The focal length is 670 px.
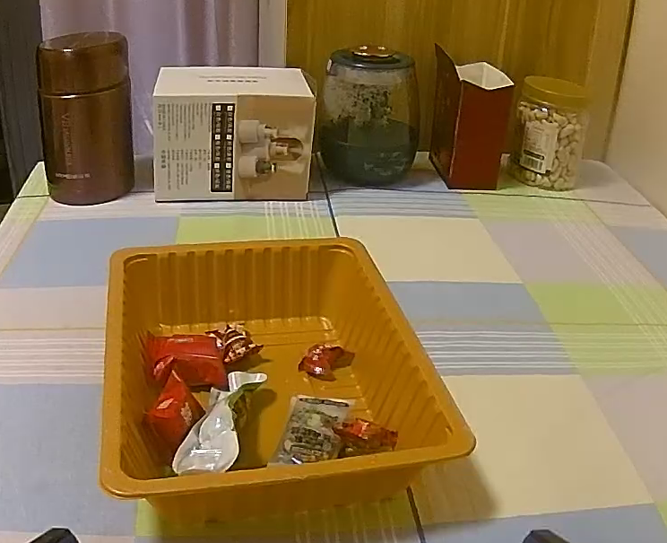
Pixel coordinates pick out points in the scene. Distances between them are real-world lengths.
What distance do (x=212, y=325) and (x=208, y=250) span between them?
0.212 ft

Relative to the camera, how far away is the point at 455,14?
33.97 inches

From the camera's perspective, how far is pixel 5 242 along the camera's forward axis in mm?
678

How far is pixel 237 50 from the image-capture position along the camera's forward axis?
163.8 cm

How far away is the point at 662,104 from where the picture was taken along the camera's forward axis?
0.842 meters

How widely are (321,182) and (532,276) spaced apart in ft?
0.990

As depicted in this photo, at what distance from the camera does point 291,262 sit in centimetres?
57.0

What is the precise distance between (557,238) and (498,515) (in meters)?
0.436

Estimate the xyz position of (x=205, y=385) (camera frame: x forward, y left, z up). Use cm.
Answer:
(48.8, 9.5, -8.4)

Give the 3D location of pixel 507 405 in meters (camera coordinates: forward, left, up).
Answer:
(0.498, -0.135, -0.100)

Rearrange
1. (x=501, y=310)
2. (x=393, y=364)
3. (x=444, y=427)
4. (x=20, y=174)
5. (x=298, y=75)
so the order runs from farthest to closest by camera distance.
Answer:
(x=20, y=174), (x=298, y=75), (x=501, y=310), (x=393, y=364), (x=444, y=427)

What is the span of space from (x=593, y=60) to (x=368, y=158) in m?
0.404

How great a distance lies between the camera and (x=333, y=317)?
58.2 centimetres

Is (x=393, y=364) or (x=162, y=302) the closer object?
(x=393, y=364)

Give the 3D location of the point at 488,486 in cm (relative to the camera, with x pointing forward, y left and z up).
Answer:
(42.3, -10.5, -14.0)

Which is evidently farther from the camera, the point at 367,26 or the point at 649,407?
the point at 367,26

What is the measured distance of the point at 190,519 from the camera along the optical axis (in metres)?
0.375

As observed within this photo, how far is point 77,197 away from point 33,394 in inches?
13.71

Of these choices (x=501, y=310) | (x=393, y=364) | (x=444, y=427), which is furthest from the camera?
(x=501, y=310)

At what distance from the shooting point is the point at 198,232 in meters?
0.709

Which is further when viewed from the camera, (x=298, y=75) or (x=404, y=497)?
(x=298, y=75)

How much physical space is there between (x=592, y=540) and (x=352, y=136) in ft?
1.801

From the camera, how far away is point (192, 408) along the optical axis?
43.3 cm
